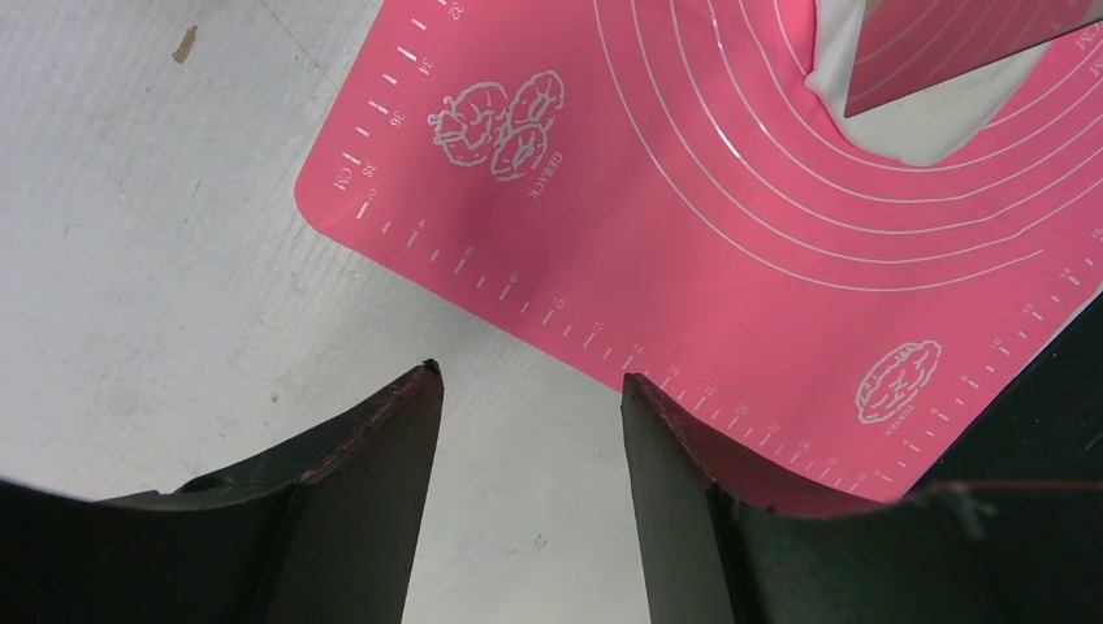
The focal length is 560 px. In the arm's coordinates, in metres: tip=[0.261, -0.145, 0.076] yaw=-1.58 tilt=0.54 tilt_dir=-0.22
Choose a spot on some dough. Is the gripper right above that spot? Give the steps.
Dough: pixel (913, 130)
Where the gripper would land: (514, 300)
Offset right in the picture ≈ 0.146 m
Offset up in the picture ≈ 0.061 m
Picture right, in the arm's axes = (cos(yaw), sin(yaw)) = (cos(-1.58), sin(-1.58)) = (-0.009, -1.000)
Picture up, in the arm's axes = (-sin(yaw), cos(yaw)) = (1.000, -0.009)
Move = offset right * picture right + offset up * picture up = 0.146 * (-0.009, -1.000) + 0.061 * (1.000, -0.009) = (0.060, -0.147) m
New position = tip + move = (0.261, -0.145) + (0.060, -0.147) = (0.321, -0.292) m
Distance to move = sqrt(0.060^2 + (-0.147)^2) = 0.159 m
Lined up (within 0.02 m)? 0.159 >= 0.02, so no
